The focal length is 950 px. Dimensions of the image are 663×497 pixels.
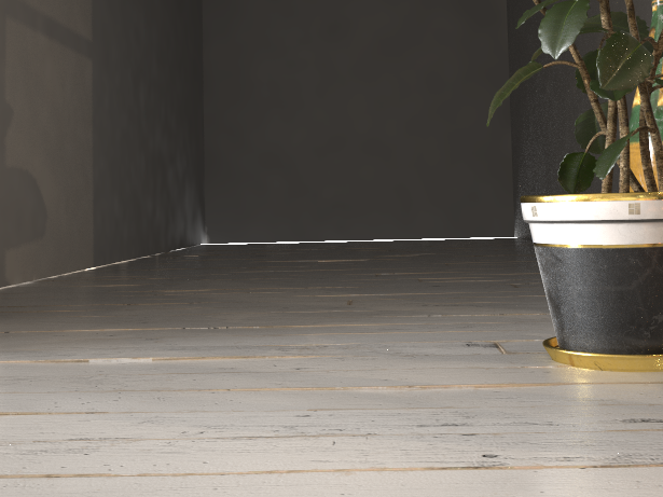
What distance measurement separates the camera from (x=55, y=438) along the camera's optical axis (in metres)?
1.25

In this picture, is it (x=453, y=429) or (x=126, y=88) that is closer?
(x=453, y=429)

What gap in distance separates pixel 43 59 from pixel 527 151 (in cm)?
410

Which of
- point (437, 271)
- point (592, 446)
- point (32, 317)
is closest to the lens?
point (592, 446)

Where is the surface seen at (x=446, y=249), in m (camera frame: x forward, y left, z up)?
(6.16, -0.74, 0.00)

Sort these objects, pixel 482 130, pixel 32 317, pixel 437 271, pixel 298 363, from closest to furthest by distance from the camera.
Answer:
pixel 298 363
pixel 32 317
pixel 437 271
pixel 482 130

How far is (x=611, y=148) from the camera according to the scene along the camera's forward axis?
1.63m

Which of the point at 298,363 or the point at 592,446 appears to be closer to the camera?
the point at 592,446

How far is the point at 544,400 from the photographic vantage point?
4.61 ft

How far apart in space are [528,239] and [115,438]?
6.36m

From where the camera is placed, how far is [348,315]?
2523 millimetres

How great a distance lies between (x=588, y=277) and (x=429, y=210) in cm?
654

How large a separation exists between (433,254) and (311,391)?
4029mm

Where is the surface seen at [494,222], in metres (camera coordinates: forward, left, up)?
(8.11, -1.38, 0.22)

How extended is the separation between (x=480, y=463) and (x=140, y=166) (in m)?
5.13

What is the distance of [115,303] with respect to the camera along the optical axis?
3.01m

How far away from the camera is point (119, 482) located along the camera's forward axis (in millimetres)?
1037

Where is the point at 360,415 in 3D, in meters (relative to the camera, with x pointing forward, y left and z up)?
(1.33, -0.04, -0.22)

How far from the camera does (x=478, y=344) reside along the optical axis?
195 centimetres

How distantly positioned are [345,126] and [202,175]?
1.29 meters

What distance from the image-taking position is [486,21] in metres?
8.03

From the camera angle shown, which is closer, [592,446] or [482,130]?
[592,446]

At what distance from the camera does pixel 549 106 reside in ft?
20.5
